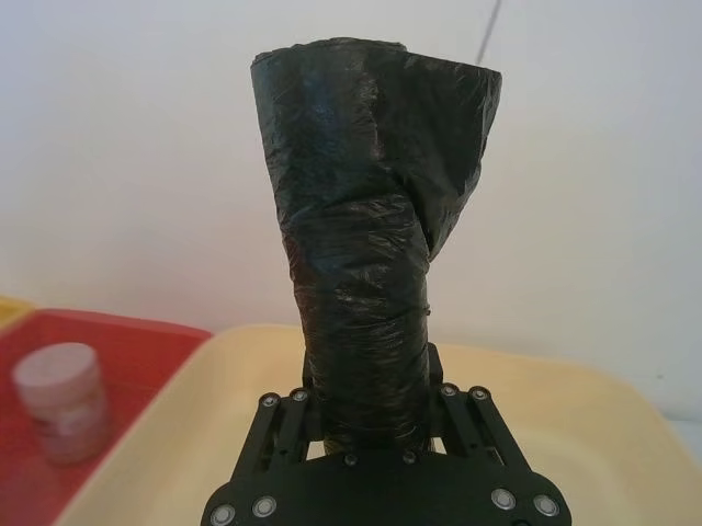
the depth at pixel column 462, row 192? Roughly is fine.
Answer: 12 centimetres
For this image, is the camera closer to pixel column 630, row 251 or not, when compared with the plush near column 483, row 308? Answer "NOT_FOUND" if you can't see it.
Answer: NOT_FOUND
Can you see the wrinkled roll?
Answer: yes
